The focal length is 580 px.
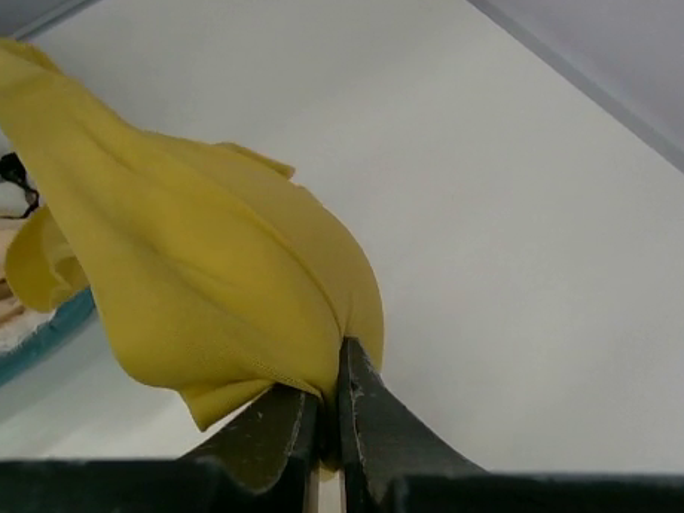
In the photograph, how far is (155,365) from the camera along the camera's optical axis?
0.112 m

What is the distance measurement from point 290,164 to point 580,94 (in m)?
0.309

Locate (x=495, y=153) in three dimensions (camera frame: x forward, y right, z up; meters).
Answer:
(0.573, 0.151, 0.101)

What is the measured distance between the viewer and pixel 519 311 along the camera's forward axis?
50.6cm

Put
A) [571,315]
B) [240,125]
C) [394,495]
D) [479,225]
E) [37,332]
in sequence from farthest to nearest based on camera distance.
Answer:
[240,125], [479,225], [571,315], [37,332], [394,495]

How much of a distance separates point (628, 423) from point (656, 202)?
0.707ft

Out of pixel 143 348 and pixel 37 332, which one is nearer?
pixel 143 348

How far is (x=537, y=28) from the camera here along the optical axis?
63.0cm

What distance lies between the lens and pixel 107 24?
63.8cm

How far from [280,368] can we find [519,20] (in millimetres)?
633

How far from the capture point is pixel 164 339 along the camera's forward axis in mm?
111

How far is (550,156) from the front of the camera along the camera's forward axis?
0.571 meters

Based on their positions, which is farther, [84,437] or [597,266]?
[597,266]

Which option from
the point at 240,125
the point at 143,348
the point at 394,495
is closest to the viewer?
the point at 394,495

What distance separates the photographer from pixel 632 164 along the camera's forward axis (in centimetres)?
56.9

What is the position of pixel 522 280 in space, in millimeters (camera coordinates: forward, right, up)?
(518, 161, -21)

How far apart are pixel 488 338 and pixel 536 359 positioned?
43 mm

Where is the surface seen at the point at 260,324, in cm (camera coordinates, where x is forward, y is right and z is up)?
(11.4, -1.6, -1.3)

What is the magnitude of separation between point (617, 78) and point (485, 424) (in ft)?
1.241

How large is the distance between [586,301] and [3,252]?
1.523 ft

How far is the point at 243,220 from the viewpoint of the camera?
128 mm

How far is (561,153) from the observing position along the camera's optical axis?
1.880ft

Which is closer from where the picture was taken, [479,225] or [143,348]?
[143,348]
